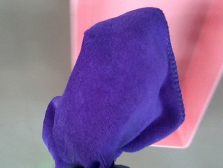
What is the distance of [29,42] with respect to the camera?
39.6 cm

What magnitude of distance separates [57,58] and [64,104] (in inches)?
11.29

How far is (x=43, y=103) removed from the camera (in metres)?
0.48

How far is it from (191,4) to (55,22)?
9.92 inches

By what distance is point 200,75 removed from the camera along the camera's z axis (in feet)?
1.21

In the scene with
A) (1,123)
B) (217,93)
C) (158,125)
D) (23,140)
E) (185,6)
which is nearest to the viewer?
(158,125)

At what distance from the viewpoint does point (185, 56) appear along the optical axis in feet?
1.33

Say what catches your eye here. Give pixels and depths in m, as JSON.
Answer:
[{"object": "bin", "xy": [205, 54], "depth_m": 0.359}, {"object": "cloth", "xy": [119, 99], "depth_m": 0.145}]

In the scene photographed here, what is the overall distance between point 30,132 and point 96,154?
46.7 cm

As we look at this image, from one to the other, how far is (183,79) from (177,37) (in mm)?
101

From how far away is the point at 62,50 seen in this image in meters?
0.41

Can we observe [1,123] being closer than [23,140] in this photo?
Yes

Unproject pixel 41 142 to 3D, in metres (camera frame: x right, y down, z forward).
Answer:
(-0.198, 0.165, 0.557)

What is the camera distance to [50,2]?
1.165 feet

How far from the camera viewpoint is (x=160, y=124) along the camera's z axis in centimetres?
17.2

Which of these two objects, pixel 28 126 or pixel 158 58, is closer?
pixel 158 58

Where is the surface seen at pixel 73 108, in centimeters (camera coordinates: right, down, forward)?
(-2.8, 1.8, 14.5)

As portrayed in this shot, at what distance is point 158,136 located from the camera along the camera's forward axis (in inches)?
6.86
